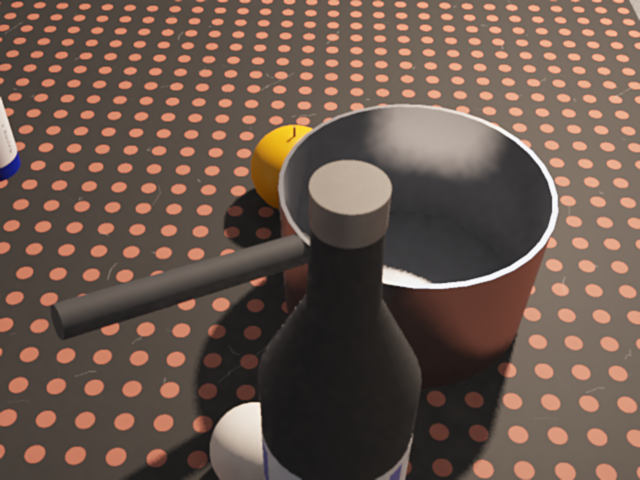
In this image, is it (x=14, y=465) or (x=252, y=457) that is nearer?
(x=252, y=457)

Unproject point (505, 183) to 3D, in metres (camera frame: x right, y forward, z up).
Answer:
(0.150, 0.643, 0.046)

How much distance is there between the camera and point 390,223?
0.708 metres

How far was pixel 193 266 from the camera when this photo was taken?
19.49 inches

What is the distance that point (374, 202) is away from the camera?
11.16 inches

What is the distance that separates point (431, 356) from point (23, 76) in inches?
22.51

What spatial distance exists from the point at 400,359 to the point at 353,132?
0.334 m

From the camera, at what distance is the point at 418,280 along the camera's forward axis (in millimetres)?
660

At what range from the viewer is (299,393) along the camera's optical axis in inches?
13.39

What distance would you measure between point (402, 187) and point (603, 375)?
0.229m

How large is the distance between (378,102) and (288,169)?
280 mm

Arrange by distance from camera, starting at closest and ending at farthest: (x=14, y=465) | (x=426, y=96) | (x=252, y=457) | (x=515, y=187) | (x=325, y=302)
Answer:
(x=325, y=302), (x=252, y=457), (x=14, y=465), (x=515, y=187), (x=426, y=96)

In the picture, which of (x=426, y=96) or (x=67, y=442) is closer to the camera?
(x=67, y=442)

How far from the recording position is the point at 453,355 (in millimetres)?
563

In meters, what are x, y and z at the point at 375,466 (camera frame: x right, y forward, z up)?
(0.025, 0.363, -0.103)

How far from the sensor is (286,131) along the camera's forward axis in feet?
2.267

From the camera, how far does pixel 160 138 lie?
0.797 metres
